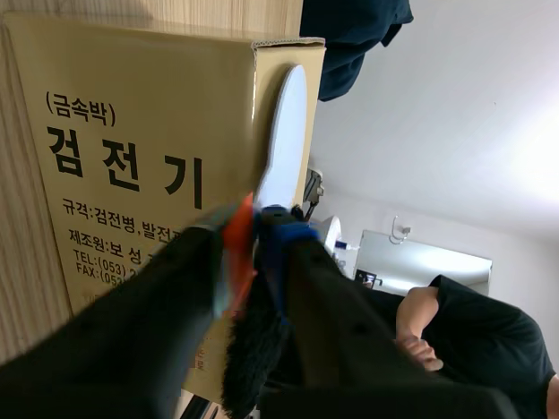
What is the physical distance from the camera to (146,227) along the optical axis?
145 mm

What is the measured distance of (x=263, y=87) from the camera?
11.4 cm

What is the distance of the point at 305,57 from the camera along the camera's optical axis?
150 millimetres

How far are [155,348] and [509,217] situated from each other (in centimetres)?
227.9

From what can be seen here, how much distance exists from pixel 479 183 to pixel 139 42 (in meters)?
1.935

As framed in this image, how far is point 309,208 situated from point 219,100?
234.2cm

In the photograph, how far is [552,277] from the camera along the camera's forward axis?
6.568 ft

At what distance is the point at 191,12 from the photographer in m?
0.245

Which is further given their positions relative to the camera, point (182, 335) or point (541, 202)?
point (541, 202)

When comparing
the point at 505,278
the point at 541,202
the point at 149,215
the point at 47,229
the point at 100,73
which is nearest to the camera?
the point at 100,73

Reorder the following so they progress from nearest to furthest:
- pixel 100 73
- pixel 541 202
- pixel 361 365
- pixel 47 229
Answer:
pixel 361 365 < pixel 100 73 < pixel 47 229 < pixel 541 202

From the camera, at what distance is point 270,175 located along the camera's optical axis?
0.412ft

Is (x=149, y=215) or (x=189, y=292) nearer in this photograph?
(x=189, y=292)

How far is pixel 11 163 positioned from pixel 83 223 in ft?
0.131

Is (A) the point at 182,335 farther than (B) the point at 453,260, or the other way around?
(B) the point at 453,260

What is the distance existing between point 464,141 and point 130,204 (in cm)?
161.3

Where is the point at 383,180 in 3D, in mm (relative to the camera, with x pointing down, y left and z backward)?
(-170, -608, -2027)

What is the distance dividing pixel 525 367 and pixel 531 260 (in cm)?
162.6

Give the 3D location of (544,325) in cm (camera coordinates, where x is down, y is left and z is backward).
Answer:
(66.8, -152.2, -195.5)

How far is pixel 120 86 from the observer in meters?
0.120

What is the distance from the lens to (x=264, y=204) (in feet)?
0.418

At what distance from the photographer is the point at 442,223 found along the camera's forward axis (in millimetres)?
2240

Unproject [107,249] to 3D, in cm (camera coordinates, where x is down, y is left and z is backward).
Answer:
(1.8, 7.8, -15.9)
